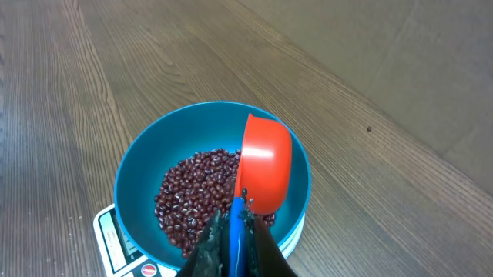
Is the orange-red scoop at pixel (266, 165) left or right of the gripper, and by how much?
Looks like 1.2cm right.
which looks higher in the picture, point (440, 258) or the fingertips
The fingertips are higher in the picture.
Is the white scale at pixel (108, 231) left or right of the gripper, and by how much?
Looks like 14.7cm left.
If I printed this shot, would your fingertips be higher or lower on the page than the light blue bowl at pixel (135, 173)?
In the shot, the fingertips appear lower than the light blue bowl at pixel (135, 173).
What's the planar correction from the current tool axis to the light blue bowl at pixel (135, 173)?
The gripper should go 10.4cm left and 5.8cm down.
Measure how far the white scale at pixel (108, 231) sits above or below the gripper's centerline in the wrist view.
Moving 13.3cm down aligns it.
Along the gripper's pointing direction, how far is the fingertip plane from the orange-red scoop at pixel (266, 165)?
About 4.6cm along the axis.
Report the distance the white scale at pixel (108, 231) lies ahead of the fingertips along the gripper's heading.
Close to 12.8cm.
